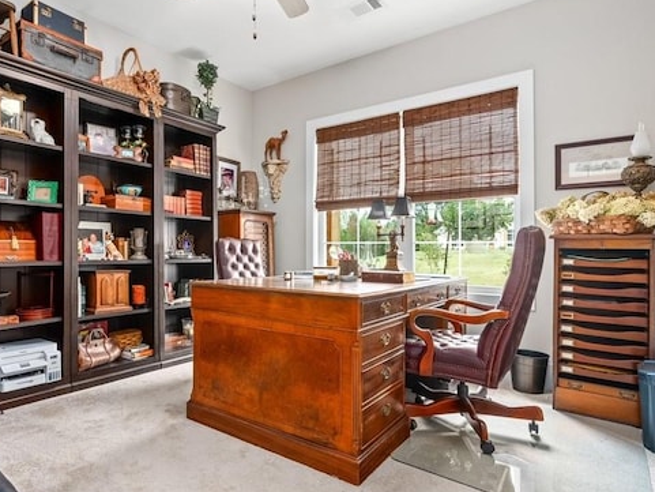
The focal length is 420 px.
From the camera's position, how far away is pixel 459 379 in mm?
2282

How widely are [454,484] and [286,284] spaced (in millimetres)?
1267

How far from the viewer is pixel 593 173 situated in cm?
339

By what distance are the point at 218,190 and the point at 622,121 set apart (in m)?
3.70

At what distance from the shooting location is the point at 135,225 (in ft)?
12.3

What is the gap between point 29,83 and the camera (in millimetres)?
2727

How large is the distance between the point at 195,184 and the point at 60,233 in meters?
1.58

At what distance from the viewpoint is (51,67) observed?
9.15 feet

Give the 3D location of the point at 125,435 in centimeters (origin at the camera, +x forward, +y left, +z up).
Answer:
(223, 114, -107)

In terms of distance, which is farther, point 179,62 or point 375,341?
point 179,62

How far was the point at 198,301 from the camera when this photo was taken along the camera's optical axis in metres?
2.42

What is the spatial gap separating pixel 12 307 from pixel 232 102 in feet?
10.9

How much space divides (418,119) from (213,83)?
6.92ft

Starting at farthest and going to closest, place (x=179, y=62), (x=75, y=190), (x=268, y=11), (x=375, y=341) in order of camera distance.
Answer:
(x=179, y=62)
(x=268, y=11)
(x=75, y=190)
(x=375, y=341)

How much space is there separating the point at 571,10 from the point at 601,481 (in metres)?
3.32

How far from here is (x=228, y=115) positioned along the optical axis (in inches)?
197

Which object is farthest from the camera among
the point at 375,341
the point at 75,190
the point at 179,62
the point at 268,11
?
the point at 179,62

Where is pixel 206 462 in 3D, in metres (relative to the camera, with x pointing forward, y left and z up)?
(1.97, 0.60, -1.06)

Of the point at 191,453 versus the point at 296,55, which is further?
the point at 296,55

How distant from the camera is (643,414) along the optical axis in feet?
8.14

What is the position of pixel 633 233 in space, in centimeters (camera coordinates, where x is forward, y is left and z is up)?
(281, -188, 7)

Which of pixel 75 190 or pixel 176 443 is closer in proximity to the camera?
pixel 176 443

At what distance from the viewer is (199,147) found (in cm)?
407
